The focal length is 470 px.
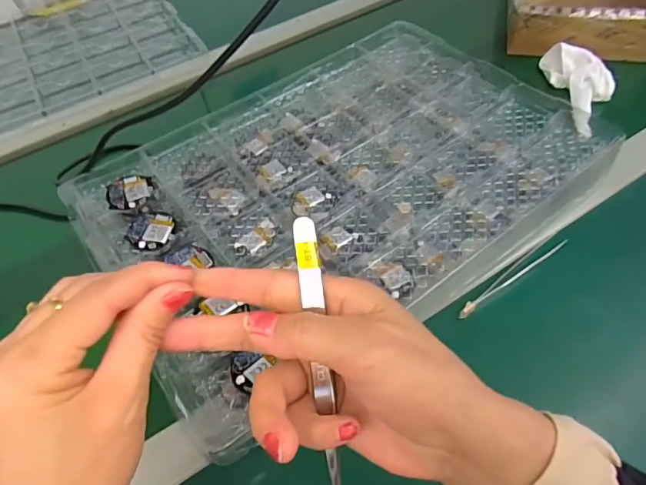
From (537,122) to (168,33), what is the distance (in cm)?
51.8

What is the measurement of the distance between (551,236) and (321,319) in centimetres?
30.9

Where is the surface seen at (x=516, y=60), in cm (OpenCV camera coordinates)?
(25.0, -23.5, 61.1)

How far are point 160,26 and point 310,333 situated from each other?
0.66 m

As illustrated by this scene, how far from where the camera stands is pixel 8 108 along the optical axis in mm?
600

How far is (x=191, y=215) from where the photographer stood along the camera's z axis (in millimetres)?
433

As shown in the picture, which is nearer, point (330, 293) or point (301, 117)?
point (330, 293)

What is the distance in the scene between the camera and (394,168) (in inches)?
18.30

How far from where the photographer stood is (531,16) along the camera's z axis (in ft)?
1.86

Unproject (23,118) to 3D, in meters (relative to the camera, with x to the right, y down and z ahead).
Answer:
(-0.373, -0.154, 0.588)

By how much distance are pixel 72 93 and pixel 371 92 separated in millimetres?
382

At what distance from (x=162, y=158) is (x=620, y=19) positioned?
0.55 meters

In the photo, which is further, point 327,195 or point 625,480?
point 327,195

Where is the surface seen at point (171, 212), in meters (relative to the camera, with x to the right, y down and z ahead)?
(-0.138, -0.028, 0.432)

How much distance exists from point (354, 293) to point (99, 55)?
24.43 inches

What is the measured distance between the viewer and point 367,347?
0.592 ft

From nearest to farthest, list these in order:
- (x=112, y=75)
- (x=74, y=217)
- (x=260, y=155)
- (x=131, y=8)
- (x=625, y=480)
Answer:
(x=625, y=480), (x=74, y=217), (x=260, y=155), (x=112, y=75), (x=131, y=8)

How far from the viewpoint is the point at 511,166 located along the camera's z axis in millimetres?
442

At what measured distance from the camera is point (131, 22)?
71.2cm

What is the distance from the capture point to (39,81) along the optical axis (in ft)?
2.06

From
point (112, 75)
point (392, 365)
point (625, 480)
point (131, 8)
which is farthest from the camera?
point (131, 8)

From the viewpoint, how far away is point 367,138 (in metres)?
0.49

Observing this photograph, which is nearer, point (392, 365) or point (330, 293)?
point (392, 365)
